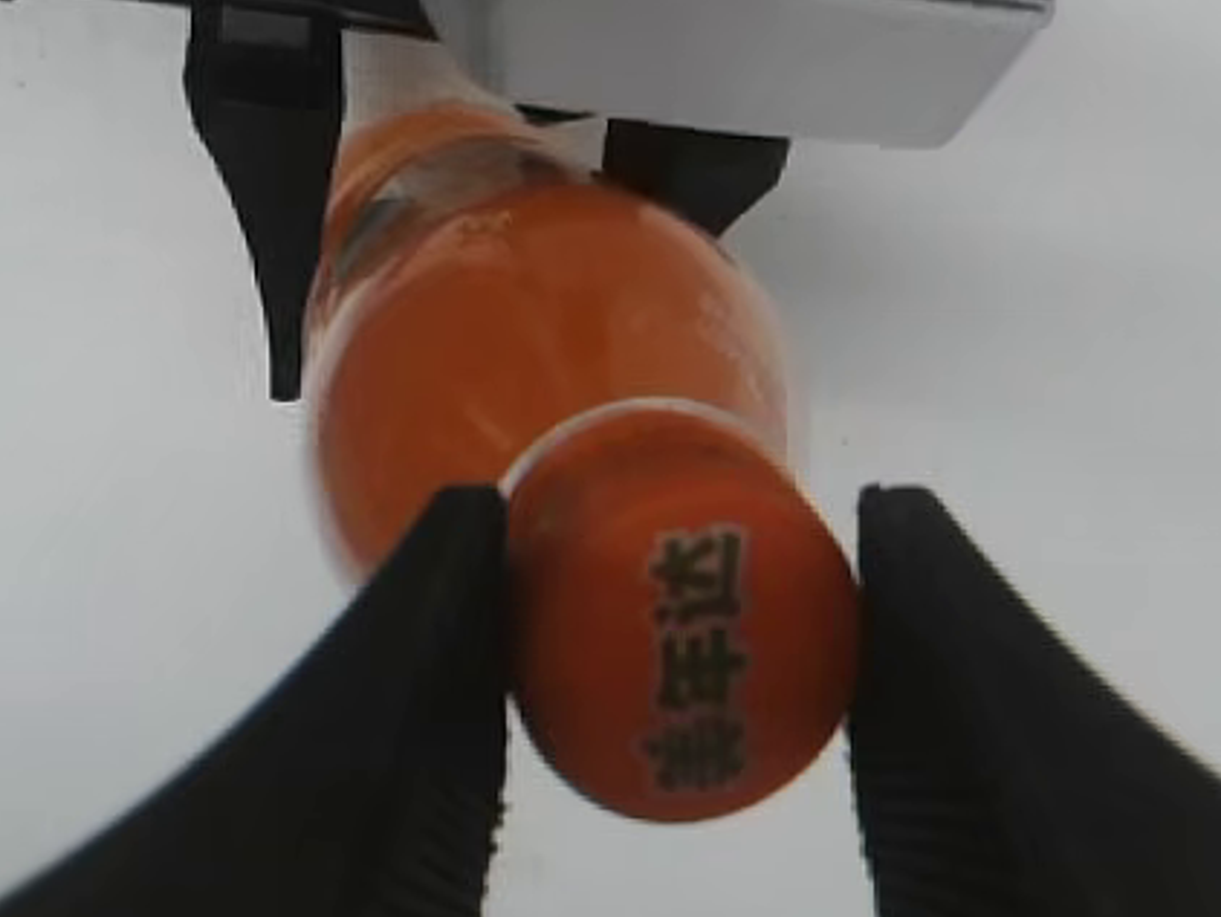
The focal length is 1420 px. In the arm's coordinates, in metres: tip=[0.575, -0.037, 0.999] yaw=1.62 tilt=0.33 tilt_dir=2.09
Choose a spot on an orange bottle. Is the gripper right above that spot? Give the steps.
Orange bottle: at (716, 649)
Where the gripper would land: (687, 600)
Offset right in the picture ≈ -0.001 m
Offset up in the picture ≈ 0.002 m
Picture right, in the arm's axes = (cos(yaw), sin(yaw)) = (cos(1.62), sin(1.62)) = (-0.049, 0.999)
Picture up, in the arm's axes = (-sin(yaw), cos(yaw)) = (-0.999, -0.049)
Move = offset right · picture right + offset up · picture up = -0.001 · (-0.049, 0.999) + 0.002 · (-0.999, -0.049) = (-0.002, -0.001) m
Target = tip + move = (0.575, -0.037) + (-0.002, -0.001) = (0.573, -0.038) m
Length of the move = √((-0.002)² + (-0.001)²) = 0.002 m
Lined up (within 0.02 m)? 0.002 < 0.02, so yes
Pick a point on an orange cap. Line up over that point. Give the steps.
Orange cap: at (684, 591)
Where the gripper would land: (687, 600)
Offset right in the picture ≈ -0.004 m
Offset up in the picture ≈ 0.007 m
Picture right, in the arm's axes = (cos(yaw), sin(yaw)) = (cos(1.62), sin(1.62)) = (-0.049, 0.999)
Picture up, in the arm's axes = (-sin(yaw), cos(yaw)) = (-0.999, -0.049)
Move = offset right · picture right + offset up · picture up = -0.004 · (-0.049, 0.999) + 0.007 · (-0.999, -0.049) = (-0.007, -0.004) m
Target = tip + move = (0.575, -0.037) + (-0.007, -0.004) = (0.568, -0.041) m
Length of the move = √((-0.007)² + (-0.004)²) = 0.008 m
Lined up before the move (within 0.02 m)? 0.008 < 0.02, so yes
